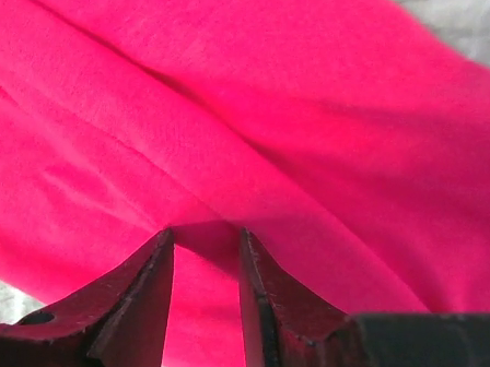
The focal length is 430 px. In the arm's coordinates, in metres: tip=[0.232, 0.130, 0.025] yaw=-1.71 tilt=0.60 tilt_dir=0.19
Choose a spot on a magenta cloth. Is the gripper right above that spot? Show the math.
Magenta cloth: pixel (78, 92)
Where the gripper would land: (207, 236)
Offset right in the picture ≈ -0.044 m
Offset up in the picture ≈ 0.049 m
Picture right, in the arm's axes = (cos(yaw), sin(yaw)) = (cos(-1.71), sin(-1.71)) = (-0.139, -0.990)
Picture up, in the arm's axes = (-sin(yaw), cos(yaw)) = (0.990, -0.139)
Move = offset right × picture right + offset up × picture up = -0.044 × (-0.139, -0.990) + 0.049 × (0.990, -0.139) = (0.055, 0.037) m
Target = tip + move = (0.232, 0.130) + (0.055, 0.037) = (0.287, 0.167) m
Length of the move = √(0.055² + 0.037²) = 0.066 m
Lined up (within 0.02 m)? 0.066 ≥ 0.02, so no
